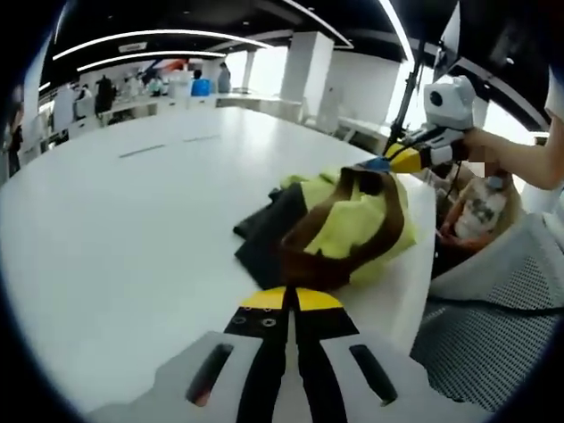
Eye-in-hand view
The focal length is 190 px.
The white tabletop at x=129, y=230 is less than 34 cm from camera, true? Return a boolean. true
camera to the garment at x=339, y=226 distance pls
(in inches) 5.6 in
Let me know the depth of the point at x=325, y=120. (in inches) 133.0 in
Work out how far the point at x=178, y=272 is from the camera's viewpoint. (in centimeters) 14.9 cm
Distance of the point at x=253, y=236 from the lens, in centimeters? 19.3 cm
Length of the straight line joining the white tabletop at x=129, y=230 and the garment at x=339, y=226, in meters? 0.226 m
